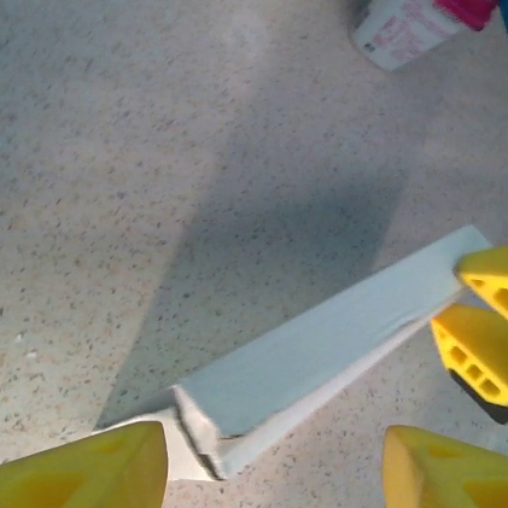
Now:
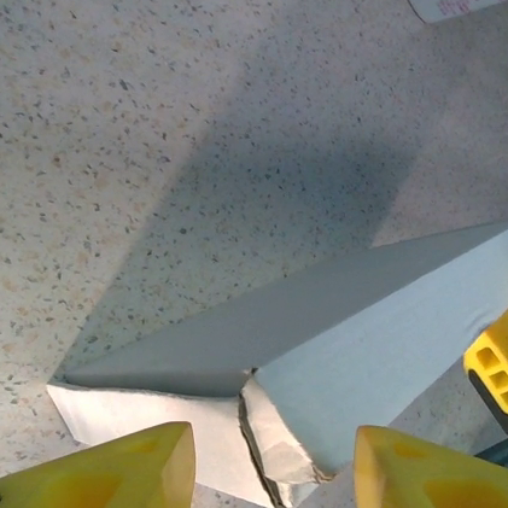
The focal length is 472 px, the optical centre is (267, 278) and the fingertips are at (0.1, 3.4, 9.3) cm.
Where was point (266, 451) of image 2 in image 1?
[198, 434]
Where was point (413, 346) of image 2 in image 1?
[323, 350]
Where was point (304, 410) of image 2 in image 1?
[215, 403]
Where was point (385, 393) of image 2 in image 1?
[291, 382]
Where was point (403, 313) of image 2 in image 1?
[313, 325]
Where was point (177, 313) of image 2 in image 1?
[192, 362]
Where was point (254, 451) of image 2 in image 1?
[192, 437]
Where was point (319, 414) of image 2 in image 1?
[228, 405]
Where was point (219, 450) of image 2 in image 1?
[175, 444]
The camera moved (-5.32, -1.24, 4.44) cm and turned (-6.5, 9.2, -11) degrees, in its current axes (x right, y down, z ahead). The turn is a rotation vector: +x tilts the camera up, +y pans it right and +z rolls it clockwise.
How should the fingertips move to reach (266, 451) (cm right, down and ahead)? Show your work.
Match in image 1: (198, 434)
Lens distortion: small
Corrected for the turn = (198, 434) rotated by (6.5, -9.2, 11) degrees = (97, 359)
Parallax in x = 97 - 266 = -169 px
Pixels from centre = 97 - 267 = -170 px
Depth = (focal length * move right - pixels from centre * move ahead) / parallax = (472 * (-5.32) - (-170) * 4.44) / (-169) = (-2511.04 - (-754.8)) / (-169) = -1756.24 / (-169) = 10.4 cm
Right of the camera = (x - centre x) * depth / focal length = (266 - 267) * 10.4 / 472 = 0.0 cm
Down from the camera = (y - centre y) * depth / focal length = (451 - 278) * 10.4 / 472 = 3.8 cm
Offset = (right, down, depth) - fingertips = (0.0, 3.8, 10.4) - (0.1, 3.4, 9.3) = (-0.1, 0.4, 1.1) cm
Is that point where the fingertips would close? maybe
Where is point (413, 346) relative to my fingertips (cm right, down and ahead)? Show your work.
Match in image 1: (323, 350)
Lens distortion: small
Corrected for the turn = (323, 350) rotated by (6.5, -9.2, 11) degrees = (238, 298)
Parallax in x = 238 - 413 = -175 px
Pixels from centre = 238 - 267 = -29 px
Depth = (focal length * move right - pixels from centre * move ahead) / parallax = (472 * (-5.32) - (-29) * 4.44) / (-175) = (-2511.04 - (-128.76)) / (-175) = -2382.28 / (-175) = 13.6 cm
Right of the camera = (x - centre x) * depth / focal length = (413 - 267) * 13.6 / 472 = 4.2 cm
Down from the camera = (y - centre y) * depth / focal length = (346 - 278) * 13.6 / 472 = 2.0 cm
Offset = (right, down, depth) - fingertips = (4.2, 2.0, 13.6) - (0.1, 3.4, 9.3) = (4.1, -1.4, 4.3) cm
Is that point where the fingertips would close? no
